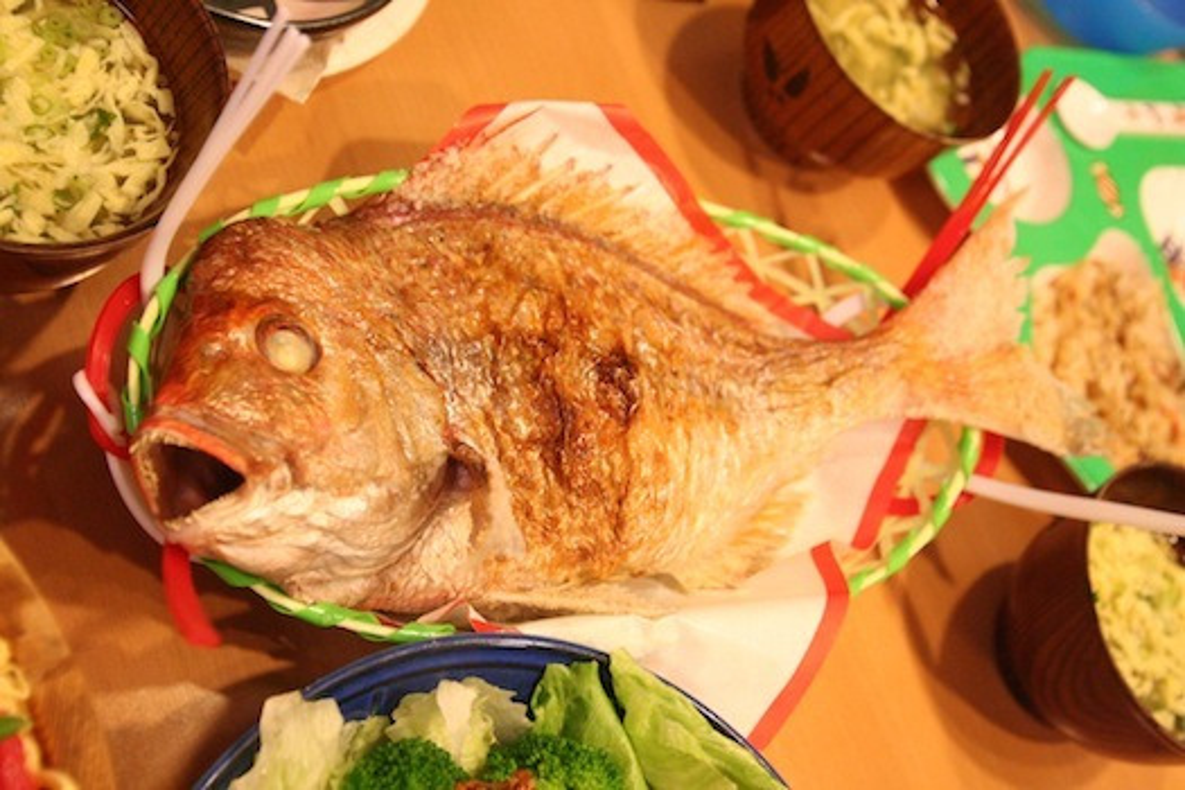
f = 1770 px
[request] How long is the green basket rim at (387, 183) from one end to the other in millimetres?
[reply] 295
[request] What's the minimum gripper opening that fits around the green basket rim at (387, 183) in millimetres?
[reply] 161
[request] What is the depth value of the green basket rim at (387, 183) in millimetres?
[reply] 628
